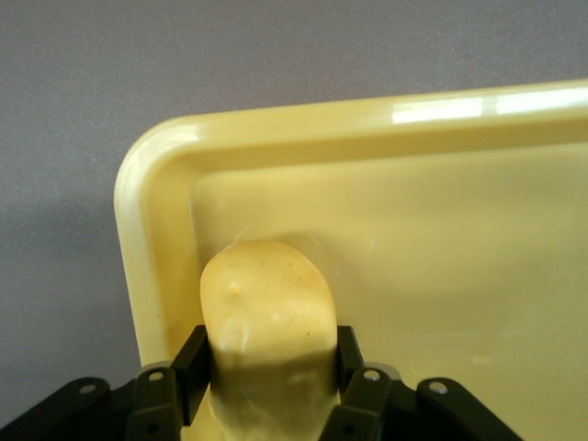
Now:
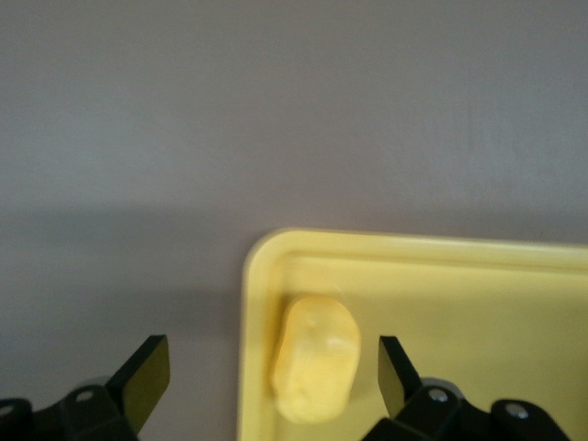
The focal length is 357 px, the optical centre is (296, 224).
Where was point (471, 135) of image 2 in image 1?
out of view
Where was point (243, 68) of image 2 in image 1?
out of view
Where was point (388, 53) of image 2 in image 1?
out of view
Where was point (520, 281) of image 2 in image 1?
[569, 165]
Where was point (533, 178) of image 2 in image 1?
out of view
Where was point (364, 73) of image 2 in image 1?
out of view
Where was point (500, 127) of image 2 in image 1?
out of view
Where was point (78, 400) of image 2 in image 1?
on the gripper
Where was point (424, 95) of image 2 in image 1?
out of view
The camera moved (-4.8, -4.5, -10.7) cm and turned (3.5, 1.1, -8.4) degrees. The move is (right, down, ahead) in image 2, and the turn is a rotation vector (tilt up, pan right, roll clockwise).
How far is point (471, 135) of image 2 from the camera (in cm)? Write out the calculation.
Match in image 1: out of view, so can't triangulate
Estimated depth ≈ 27.5 cm
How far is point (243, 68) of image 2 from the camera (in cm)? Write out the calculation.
Match in image 1: out of view, so can't triangulate
Estimated depth ≈ 27.8 cm
